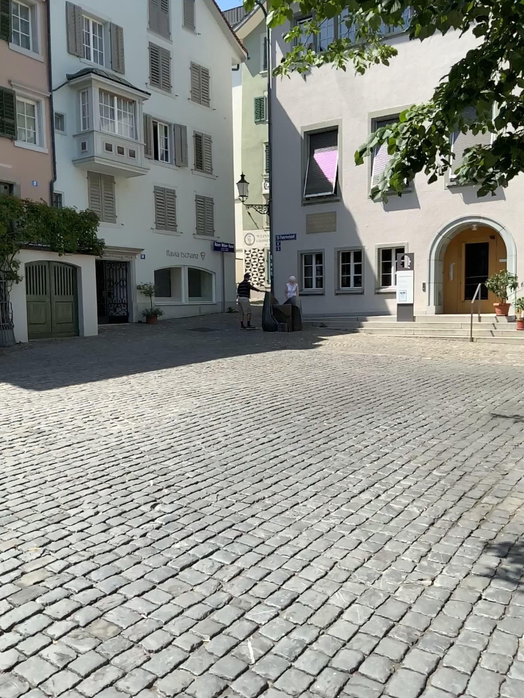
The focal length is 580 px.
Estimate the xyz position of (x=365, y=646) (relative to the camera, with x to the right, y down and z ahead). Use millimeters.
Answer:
(433, 1265, 2459)

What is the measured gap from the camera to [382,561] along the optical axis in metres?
3.17

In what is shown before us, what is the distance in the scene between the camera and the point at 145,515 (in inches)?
155

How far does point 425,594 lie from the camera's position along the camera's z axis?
2.83m

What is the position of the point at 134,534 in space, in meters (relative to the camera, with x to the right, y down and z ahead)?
(-0.81, 1.17, 3.64)

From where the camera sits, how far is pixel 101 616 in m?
2.72

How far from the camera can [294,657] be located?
239 centimetres

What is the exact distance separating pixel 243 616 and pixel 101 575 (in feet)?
2.91

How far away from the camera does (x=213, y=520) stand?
3.83 m

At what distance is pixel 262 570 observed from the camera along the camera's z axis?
312 cm

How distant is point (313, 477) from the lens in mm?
4629

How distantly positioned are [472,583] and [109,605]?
1797mm

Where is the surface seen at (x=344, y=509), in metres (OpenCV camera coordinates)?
(0.55, 1.10, 3.94)

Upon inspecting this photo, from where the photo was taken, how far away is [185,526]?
3760 mm
